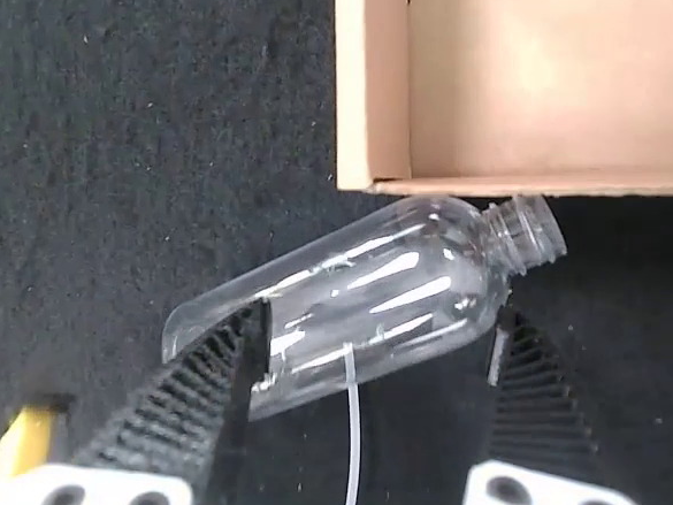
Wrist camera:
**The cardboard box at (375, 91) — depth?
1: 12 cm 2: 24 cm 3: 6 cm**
1

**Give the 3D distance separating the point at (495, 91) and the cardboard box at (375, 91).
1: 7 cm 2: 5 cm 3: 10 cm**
2

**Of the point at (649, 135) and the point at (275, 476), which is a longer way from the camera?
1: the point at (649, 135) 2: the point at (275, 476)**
2

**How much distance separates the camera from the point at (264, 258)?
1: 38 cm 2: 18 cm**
2

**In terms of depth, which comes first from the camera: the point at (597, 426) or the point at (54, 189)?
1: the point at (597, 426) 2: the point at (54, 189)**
1

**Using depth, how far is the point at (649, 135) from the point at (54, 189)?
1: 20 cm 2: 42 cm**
1

